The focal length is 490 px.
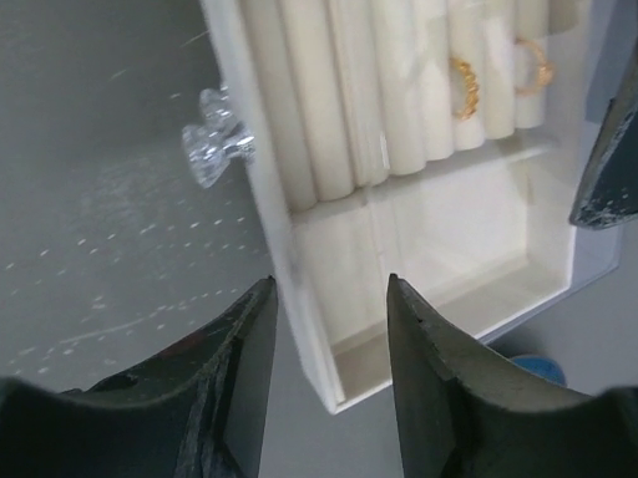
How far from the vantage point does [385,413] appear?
14.80 inches

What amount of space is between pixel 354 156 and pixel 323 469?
0.845 ft

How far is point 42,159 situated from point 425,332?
18.5 centimetres

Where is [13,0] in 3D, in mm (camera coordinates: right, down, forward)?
(-114, -89, 184)

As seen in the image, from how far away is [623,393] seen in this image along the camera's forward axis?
0.033 m

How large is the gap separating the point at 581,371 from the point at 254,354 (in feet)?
1.592

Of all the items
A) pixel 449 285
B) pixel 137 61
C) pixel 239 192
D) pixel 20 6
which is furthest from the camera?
pixel 449 285

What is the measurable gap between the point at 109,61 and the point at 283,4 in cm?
7.7

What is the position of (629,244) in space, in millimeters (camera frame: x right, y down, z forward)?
(286, 5, 432)

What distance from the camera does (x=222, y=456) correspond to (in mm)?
79

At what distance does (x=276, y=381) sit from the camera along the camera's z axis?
12.37 inches

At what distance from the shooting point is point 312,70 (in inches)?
7.88

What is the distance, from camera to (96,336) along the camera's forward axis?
0.252m

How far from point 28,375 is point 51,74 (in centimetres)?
14.4

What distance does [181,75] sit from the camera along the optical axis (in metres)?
0.218

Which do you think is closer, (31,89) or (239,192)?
(31,89)

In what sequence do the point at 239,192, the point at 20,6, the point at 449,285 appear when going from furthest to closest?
the point at 449,285
the point at 239,192
the point at 20,6

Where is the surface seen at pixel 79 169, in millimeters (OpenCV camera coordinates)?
(-104, -30, 217)

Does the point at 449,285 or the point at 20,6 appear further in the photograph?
the point at 449,285

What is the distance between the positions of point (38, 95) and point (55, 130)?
1.5 centimetres

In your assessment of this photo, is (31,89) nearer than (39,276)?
Yes

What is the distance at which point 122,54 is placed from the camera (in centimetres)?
20.6

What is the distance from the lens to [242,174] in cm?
24.9
